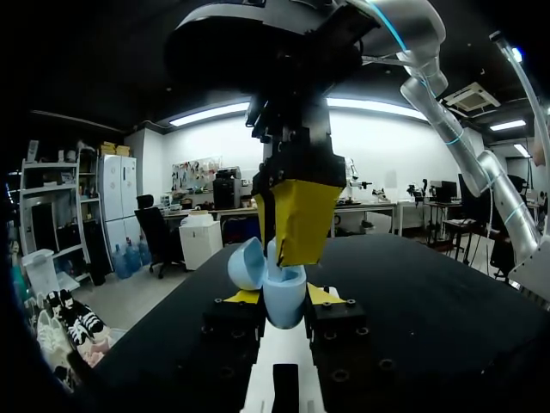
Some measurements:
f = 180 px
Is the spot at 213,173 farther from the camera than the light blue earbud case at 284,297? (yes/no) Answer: Yes.
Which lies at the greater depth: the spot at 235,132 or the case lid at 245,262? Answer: The spot at 235,132.
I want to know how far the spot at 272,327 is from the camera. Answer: Approximately 0.21 m.
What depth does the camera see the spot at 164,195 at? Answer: Approximately 3.06 m.
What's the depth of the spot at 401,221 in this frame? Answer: Approximately 2.57 m.
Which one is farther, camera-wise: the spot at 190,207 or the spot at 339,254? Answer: The spot at 190,207.
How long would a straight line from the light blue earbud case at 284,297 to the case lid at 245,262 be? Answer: Approximately 0.03 m.
